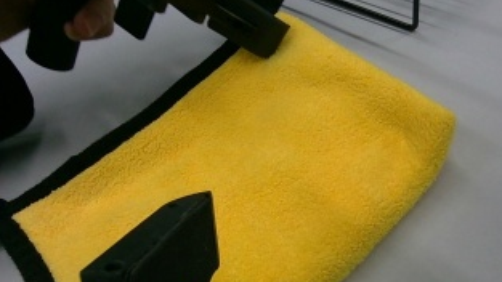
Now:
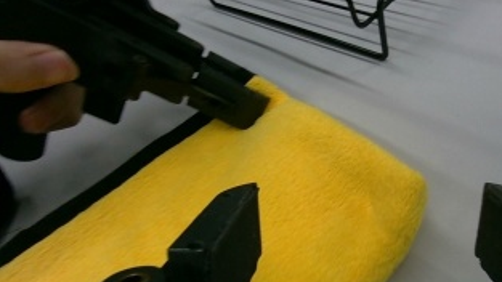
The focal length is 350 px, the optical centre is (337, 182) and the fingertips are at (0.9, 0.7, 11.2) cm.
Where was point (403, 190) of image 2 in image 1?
[437, 124]
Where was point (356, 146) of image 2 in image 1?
[394, 87]
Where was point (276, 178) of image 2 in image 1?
[316, 115]
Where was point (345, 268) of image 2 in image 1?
[384, 187]
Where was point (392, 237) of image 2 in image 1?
[424, 165]
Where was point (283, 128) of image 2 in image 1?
[317, 65]
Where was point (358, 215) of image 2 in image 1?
[393, 146]
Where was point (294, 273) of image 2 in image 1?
[339, 189]
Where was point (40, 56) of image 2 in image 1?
out of view
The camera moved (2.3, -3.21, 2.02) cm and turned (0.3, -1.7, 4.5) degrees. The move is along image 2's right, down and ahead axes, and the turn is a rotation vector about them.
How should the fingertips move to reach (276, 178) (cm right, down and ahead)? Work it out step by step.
In image 1: (316, 115)
Lens distortion: small
Corrected for the turn = (316, 115) rotated by (-0.3, 1.7, -4.5) degrees = (321, 118)
Shift in y = 118 - 178 = -60 px
Pixels from centre = 118 - 182 = -64 px
Depth = (focal length * move down - pixels from centre * move ahead) / shift = (350 * (-3.21) - (-64) * 2.02) / (-60) = (-1123.5 - (-129.28)) / (-60) = -994.22 / (-60) = 16.6 cm
Right of the camera = (x - centre x) * depth / focal length = (276 - 337) * 16.6 / 350 = -2.9 cm
Down from the camera = (y - centre y) * depth / focal length = (178 - 182) * 16.6 / 350 = -0.2 cm
Offset = (right, down, depth) - fingertips = (-2.9, -0.2, 16.6) - (0.9, 0.7, 11.2) = (-3.8, -0.9, 5.4) cm
Is that point where the fingertips would close? no
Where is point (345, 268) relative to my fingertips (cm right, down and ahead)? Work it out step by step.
In image 1: (384, 187)
Lens distortion: small
Corrected for the turn = (384, 187) rotated by (-0.3, 1.7, -4.5) degrees = (395, 185)
Shift in y = 185 - 268 = -83 px
Pixels from centre = 185 - 182 = 3 px
Depth = (focal length * move down - pixels from centre * move ahead) / shift = (350 * (-3.21) - 3 * 2.02) / (-83) = (-1123.5 - 6.06) / (-83) = -1129.56 / (-83) = 13.6 cm
Right of the camera = (x - centre x) * depth / focal length = (345 - 337) * 13.6 / 350 = 0.3 cm
Down from the camera = (y - centre y) * depth / focal length = (268 - 182) * 13.6 / 350 = 3.3 cm
Offset = (right, down, depth) - fingertips = (0.3, 3.3, 13.6) - (0.9, 0.7, 11.2) = (-0.6, 2.6, 2.4) cm
Is that point where the fingertips would close? no
